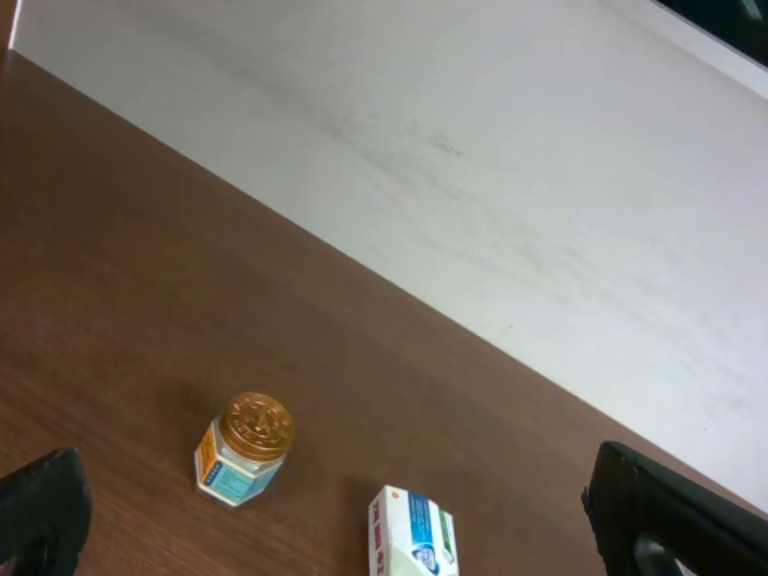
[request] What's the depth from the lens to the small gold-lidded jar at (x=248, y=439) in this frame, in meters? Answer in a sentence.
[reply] In this image, the depth of the small gold-lidded jar at (x=248, y=439) is roughly 0.272 meters.
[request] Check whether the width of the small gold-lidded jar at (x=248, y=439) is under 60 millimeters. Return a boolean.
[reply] true
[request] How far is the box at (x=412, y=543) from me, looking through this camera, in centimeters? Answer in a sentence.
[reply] The depth of the box at (x=412, y=543) is 29.2 centimeters.
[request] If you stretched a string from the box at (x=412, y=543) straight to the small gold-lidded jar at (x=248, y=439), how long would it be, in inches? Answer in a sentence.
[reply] The estimated distance from the small gold-lidded jar at (x=248, y=439) to the box at (x=412, y=543) is 4.4 inches.
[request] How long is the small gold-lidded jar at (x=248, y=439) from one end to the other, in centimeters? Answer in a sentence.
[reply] Along its longest axis, the small gold-lidded jar at (x=248, y=439) measures 6.1 centimeters.
